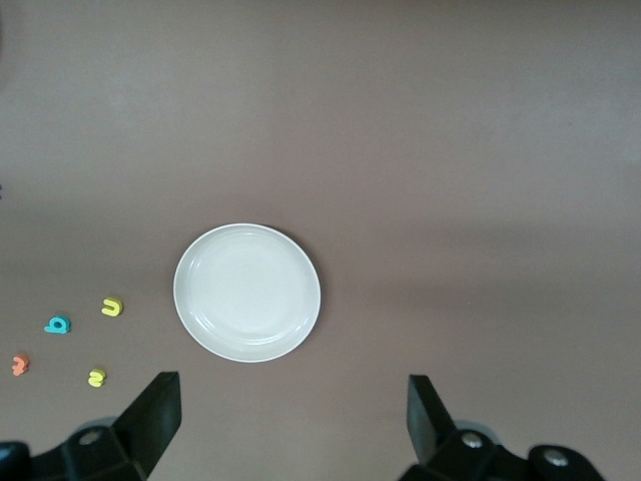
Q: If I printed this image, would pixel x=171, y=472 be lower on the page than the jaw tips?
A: Yes.
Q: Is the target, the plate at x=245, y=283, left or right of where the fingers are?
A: Left, judging by the image.
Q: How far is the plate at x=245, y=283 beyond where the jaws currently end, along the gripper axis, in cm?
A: Around 37.3 cm to go.
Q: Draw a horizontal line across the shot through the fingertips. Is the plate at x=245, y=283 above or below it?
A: The plate at x=245, y=283 appears above the fingertips in the shot.
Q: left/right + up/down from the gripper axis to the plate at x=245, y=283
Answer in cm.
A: Move 9.3 cm left and 4.0 cm down.
